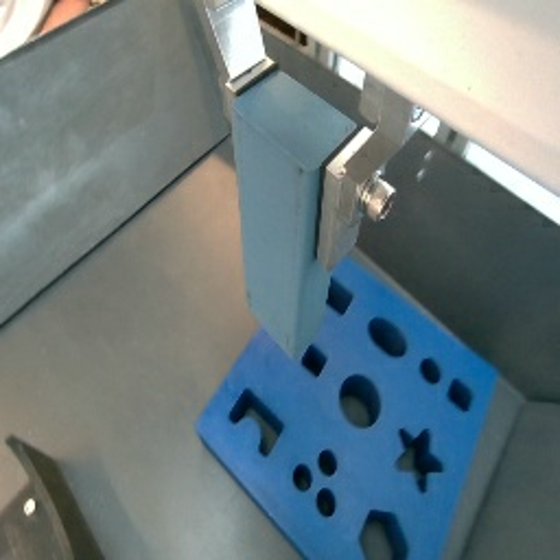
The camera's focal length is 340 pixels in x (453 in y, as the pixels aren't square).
<question>When you look at this photo, can you tell me which of the two, the surface at (445, 532) or the surface at (191, 324), is positioned farther away from the camera that took it?
1: the surface at (445, 532)
2: the surface at (191, 324)</question>
<answer>2</answer>
<question>In this picture, how far from the camera is the surface at (88, 359)?
1: 63.9 centimetres
2: 27.2 centimetres
3: 41.7 centimetres</question>
<answer>3</answer>
<question>Which is closer to where the photo was taken from, the surface at (318, 436) or the surface at (38, 311)?
1: the surface at (318, 436)
2: the surface at (38, 311)</question>
<answer>1</answer>
